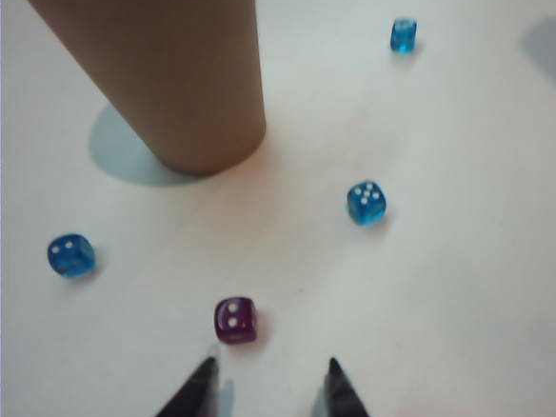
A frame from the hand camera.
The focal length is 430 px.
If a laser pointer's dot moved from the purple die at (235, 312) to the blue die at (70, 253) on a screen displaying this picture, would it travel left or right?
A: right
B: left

B: left

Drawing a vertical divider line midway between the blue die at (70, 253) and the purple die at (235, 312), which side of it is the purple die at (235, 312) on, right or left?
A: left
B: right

B: right

